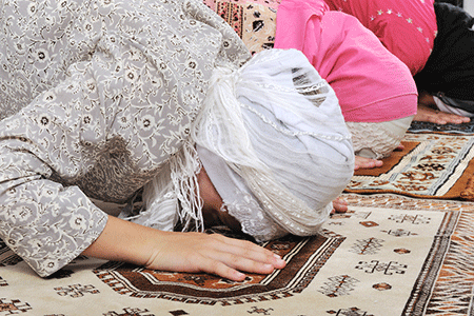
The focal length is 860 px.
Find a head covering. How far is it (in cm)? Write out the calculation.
Position in the image: (274, 144)
Edges: (257, 54), (293, 233)
Size in pixels = sqrt((293 - 257)^2 + (233 - 54)^2) = 183 px
Real size: about 23.0 cm
Depth = focal length * real size / size in pixels = 860 * 23.0 / 183 = 108.1 cm
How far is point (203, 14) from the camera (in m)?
1.157
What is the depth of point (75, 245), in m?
0.991
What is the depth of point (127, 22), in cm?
105.4
